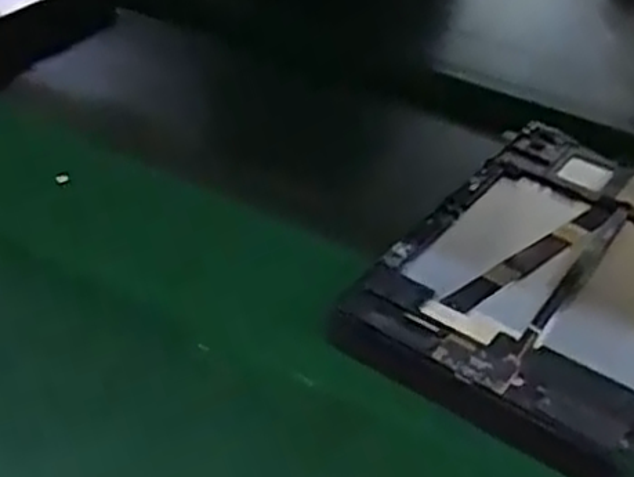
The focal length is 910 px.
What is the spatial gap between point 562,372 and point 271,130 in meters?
0.84

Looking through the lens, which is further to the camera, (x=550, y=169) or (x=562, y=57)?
(x=562, y=57)

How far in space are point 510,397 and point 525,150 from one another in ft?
0.73

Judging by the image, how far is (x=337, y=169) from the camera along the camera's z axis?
94.4 centimetres

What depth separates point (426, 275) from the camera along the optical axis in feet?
1.57

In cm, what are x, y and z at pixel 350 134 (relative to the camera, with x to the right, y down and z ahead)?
(3.4, -10.9, 96.2)

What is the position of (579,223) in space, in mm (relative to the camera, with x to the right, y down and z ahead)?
(149, -8, 528)

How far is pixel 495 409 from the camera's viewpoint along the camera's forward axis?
0.41 meters

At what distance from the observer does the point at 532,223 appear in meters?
0.53

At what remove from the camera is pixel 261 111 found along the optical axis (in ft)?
3.96

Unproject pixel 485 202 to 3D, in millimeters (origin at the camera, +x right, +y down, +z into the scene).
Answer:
(99, -21, 542)

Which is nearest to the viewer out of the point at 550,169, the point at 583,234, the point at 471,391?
the point at 471,391

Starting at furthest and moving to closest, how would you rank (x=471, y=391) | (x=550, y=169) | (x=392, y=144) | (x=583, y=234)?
(x=392, y=144)
(x=550, y=169)
(x=583, y=234)
(x=471, y=391)

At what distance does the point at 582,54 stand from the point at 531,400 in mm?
684

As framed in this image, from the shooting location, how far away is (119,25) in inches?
29.50

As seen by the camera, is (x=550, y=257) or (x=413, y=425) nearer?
(x=413, y=425)

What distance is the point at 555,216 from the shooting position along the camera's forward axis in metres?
0.53

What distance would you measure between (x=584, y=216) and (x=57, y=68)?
423 mm

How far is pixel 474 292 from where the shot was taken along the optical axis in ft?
1.55

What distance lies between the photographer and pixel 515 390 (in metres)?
0.42

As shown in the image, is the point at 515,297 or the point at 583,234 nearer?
the point at 515,297

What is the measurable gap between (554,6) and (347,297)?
622mm

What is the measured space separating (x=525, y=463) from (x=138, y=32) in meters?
0.53
